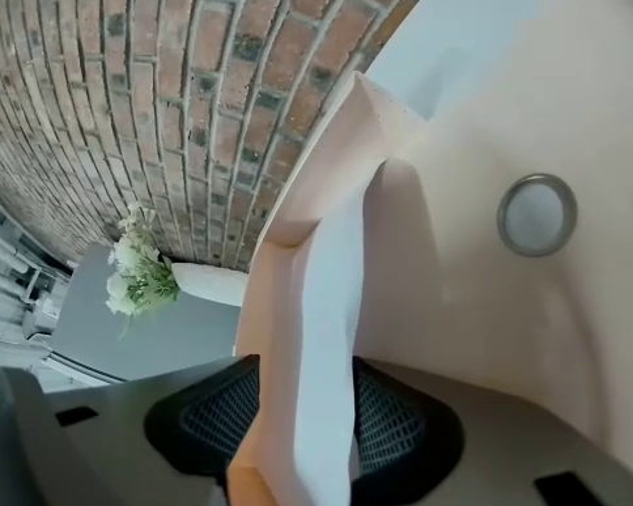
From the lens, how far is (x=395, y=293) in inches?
3.93

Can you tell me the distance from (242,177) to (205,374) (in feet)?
1.463

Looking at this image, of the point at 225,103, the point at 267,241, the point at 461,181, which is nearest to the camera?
the point at 461,181

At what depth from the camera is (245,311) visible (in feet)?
0.612

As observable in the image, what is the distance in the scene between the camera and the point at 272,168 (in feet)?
1.324

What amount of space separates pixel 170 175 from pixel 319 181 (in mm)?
473

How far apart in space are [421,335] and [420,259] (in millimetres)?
37

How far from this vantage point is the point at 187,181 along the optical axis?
42.8 cm

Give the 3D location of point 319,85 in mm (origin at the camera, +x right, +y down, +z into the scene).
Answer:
(8, -261, 258)

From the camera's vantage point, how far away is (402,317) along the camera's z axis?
3.70 inches

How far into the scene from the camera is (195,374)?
0.059 m

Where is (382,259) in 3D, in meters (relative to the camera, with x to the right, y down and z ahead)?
(0.037, 0.004, 0.109)

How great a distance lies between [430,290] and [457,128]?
0.289 feet

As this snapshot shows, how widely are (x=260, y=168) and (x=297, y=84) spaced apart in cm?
19.0

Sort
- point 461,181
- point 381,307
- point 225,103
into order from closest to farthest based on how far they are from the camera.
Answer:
point 461,181, point 381,307, point 225,103

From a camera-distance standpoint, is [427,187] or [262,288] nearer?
[427,187]

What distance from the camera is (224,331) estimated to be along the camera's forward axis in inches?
27.95

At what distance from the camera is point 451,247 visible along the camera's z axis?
0.085m

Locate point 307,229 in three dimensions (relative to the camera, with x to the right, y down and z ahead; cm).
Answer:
(-0.9, -2.4, 20.3)

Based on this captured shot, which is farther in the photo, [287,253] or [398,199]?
[287,253]

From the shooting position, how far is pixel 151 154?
1.138ft

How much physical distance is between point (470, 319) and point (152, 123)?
0.529 m

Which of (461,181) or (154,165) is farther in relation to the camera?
(154,165)
